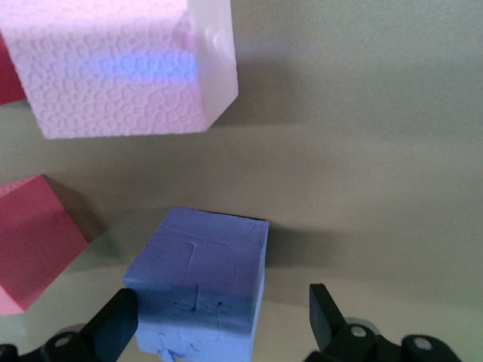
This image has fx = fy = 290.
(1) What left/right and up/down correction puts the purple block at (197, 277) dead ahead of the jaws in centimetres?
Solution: 1.1 centimeters left; 1.9 centimeters up
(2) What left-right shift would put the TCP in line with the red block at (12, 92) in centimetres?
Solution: 8.6 centimeters left
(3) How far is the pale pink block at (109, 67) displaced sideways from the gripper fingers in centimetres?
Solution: 2.9 centimeters left
